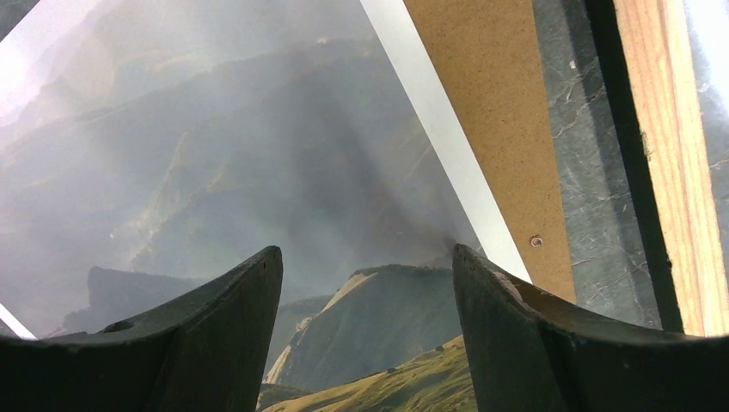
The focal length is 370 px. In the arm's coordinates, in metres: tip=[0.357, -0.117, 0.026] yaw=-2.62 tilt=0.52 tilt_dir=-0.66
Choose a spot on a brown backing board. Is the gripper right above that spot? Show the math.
Brown backing board: at (477, 33)
Spot straight below the gripper: (372, 238)
Error right in the image ≈ 0.036 m
Error up in the image ≈ 0.080 m
Image right, in the arm's axes = (cos(yaw), sin(yaw)) = (cos(-2.62), sin(-2.62)) = (-0.867, -0.498)
Image up, in the arm's axes = (-sin(yaw), cos(yaw)) = (0.498, -0.867)
Move = error right × image right + error up × image up = 0.036 × (-0.867, -0.498) + 0.080 × (0.498, -0.867) = (0.009, -0.087) m
Target = tip + move = (0.357, -0.117) + (0.009, -0.087) = (0.366, -0.204) m
Distance to move = √(0.009² + (-0.087)²) = 0.087 m
Lined up (within 0.02 m)? 0.087 ≥ 0.02, so no
